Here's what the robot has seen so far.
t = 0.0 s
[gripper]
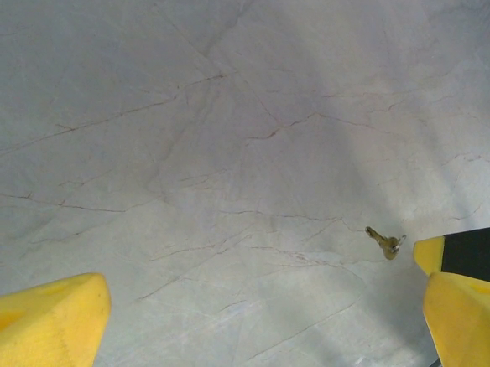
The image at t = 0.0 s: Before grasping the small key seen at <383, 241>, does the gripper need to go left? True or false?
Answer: false
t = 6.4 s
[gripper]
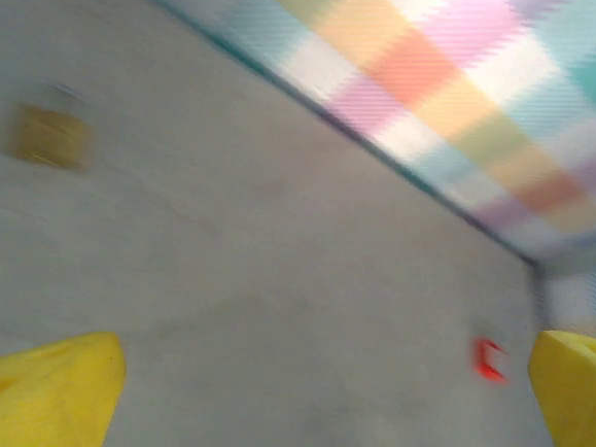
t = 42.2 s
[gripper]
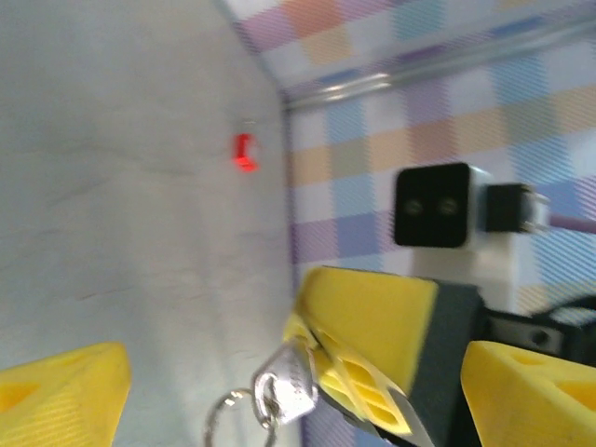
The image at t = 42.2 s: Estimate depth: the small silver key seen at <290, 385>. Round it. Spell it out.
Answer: four inches
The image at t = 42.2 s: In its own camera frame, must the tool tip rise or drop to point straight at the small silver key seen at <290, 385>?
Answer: down
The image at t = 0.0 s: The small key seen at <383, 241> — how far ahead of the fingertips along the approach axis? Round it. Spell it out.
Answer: six inches
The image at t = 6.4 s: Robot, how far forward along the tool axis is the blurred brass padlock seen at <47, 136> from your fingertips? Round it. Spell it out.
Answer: nine inches
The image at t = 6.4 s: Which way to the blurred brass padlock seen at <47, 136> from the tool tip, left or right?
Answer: left
